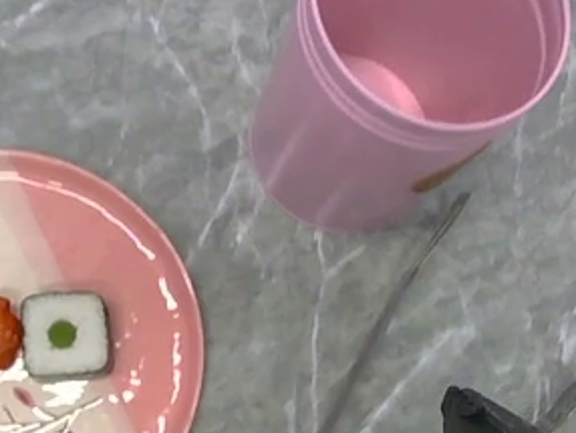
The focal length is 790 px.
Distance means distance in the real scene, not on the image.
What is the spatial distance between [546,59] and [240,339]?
204 millimetres

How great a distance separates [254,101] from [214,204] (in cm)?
6.5

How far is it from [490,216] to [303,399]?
15.4 centimetres

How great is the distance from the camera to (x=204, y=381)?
1.349ft

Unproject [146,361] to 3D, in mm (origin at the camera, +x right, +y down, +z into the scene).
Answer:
(-73, 75, 399)

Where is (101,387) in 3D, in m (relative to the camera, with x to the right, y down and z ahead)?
(-0.095, 0.088, 0.393)

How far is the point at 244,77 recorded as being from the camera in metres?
0.462

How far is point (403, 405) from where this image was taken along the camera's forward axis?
1.403 feet

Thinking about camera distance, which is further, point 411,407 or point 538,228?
point 538,228

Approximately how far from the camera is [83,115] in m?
0.438

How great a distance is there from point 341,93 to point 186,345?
0.537 ft

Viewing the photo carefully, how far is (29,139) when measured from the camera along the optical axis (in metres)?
0.429

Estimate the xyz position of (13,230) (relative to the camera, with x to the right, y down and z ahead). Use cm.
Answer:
(-14.3, 0.7, 40.5)

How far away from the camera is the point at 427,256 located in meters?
0.453

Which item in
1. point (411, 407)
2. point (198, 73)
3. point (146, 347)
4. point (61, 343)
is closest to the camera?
point (61, 343)

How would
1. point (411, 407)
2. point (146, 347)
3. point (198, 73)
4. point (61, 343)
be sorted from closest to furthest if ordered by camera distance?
point (61, 343) → point (146, 347) → point (411, 407) → point (198, 73)

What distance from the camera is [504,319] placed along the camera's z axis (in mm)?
452

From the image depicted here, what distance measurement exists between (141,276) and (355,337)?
12.1 cm

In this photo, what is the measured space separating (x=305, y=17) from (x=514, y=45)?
0.329ft

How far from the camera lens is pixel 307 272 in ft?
1.436

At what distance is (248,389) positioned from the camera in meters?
0.414

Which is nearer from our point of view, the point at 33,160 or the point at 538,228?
the point at 33,160

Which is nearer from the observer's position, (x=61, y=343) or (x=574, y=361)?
(x=61, y=343)
